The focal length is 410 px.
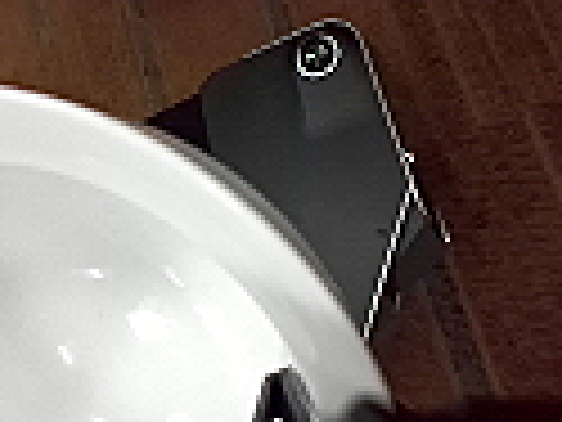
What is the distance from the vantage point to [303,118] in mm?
494

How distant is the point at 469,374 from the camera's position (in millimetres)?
679

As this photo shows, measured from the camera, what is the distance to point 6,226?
14.3 centimetres

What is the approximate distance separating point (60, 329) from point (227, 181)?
9.5 cm

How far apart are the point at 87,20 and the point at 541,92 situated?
1.020 metres

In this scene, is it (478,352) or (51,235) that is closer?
(51,235)

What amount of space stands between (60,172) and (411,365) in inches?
27.70

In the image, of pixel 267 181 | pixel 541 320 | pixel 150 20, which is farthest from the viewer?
pixel 150 20

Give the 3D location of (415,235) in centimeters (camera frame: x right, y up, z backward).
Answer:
(13.8, -2.6, -43.0)

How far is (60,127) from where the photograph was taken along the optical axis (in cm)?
11.3

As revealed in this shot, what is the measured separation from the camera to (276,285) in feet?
0.386

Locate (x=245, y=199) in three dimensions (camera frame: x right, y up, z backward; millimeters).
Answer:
(-10, 3, -113)

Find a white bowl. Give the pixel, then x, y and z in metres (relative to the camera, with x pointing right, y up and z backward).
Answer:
[69,289], at (-0.081, -0.030, -0.150)

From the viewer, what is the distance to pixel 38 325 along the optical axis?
149mm

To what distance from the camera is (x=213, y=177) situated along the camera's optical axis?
112 millimetres

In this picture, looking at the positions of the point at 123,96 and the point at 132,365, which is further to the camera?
the point at 123,96

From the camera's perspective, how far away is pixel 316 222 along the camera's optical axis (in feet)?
1.507

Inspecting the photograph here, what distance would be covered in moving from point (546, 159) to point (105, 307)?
0.713 meters
